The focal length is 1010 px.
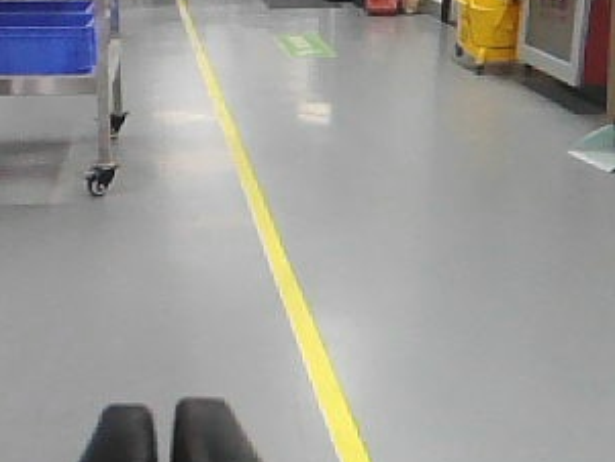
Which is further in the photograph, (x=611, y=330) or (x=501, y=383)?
(x=611, y=330)

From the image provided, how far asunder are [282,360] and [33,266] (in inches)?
30.07

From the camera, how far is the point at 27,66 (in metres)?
3.097

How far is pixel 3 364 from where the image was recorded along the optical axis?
200.6 centimetres

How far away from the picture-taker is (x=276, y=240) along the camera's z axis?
2855 millimetres

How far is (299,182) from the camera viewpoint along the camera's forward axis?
10.995 ft

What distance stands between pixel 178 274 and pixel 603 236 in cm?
122.7

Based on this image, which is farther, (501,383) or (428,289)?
(428,289)

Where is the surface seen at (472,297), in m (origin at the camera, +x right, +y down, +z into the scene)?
(0.398, 0.161, 2.545)

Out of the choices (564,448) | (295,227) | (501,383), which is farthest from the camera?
(295,227)

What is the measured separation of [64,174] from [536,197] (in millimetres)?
1513

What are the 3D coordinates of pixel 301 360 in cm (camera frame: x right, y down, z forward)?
(-1.2, 26.9, 211.0)

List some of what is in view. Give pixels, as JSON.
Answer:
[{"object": "yellow mop bucket", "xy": [483, 21]}]

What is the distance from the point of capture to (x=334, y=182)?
11.037 ft

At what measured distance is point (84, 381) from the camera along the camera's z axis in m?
1.971

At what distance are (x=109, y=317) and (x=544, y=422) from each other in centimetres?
92.7

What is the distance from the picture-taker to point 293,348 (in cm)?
216.0

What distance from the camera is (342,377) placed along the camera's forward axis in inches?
80.74
